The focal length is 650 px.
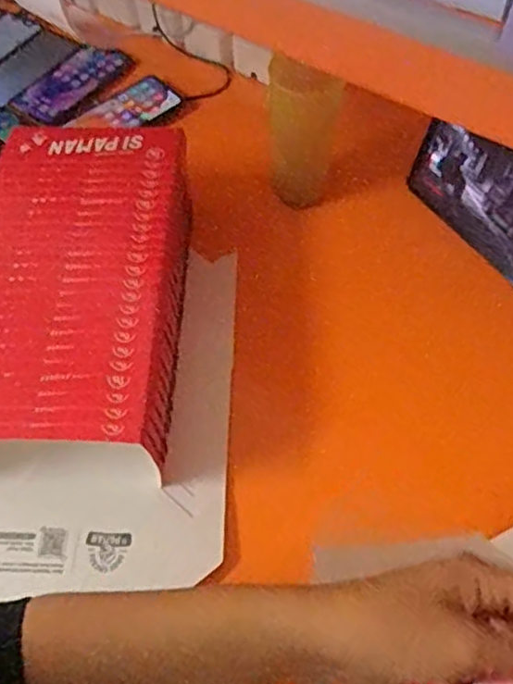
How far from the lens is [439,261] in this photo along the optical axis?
72.8cm

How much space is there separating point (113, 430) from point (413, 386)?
16.06 inches

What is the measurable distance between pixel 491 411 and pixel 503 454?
0.05m

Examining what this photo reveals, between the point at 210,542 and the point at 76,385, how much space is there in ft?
0.58

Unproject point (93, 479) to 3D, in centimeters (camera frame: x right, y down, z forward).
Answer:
(-14.3, 11.9, 56.6)

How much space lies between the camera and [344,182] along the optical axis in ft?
2.36

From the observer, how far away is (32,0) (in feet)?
1.55

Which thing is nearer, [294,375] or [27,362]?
[27,362]

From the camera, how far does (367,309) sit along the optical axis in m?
0.75

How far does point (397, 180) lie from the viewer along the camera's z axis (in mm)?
715

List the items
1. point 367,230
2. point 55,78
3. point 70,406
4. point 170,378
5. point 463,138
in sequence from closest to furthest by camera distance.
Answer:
point 70,406
point 170,378
point 463,138
point 367,230
point 55,78

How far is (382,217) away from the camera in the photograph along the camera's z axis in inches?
28.51

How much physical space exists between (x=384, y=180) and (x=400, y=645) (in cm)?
51.9

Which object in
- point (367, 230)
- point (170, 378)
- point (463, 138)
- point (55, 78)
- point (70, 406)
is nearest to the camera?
point (70, 406)

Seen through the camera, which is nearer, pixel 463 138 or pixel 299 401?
pixel 463 138

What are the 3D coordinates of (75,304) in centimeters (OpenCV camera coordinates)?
(-14.9, -3.2, 52.2)

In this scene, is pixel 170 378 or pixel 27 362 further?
pixel 170 378

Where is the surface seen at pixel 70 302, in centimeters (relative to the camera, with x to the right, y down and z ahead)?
(-15.3, -3.3, 52.3)

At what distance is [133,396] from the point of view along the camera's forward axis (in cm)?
48.7

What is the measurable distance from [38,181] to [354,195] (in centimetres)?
34.3

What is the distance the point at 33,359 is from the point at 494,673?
36.3 cm

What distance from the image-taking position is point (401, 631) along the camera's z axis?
0.32 metres

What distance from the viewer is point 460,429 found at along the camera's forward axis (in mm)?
753
